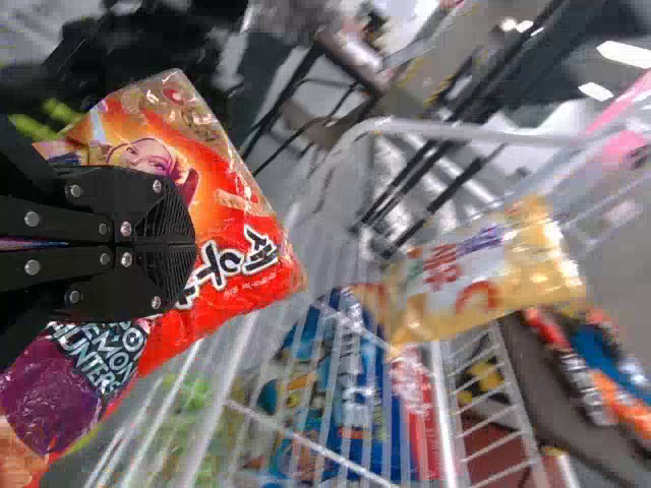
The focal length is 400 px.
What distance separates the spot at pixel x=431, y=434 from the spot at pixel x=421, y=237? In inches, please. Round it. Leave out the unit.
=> 112
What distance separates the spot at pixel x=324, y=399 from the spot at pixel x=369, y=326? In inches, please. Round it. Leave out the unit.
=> 4
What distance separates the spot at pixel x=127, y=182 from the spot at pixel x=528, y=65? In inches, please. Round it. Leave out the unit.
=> 92
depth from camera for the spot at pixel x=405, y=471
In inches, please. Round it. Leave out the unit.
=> 16
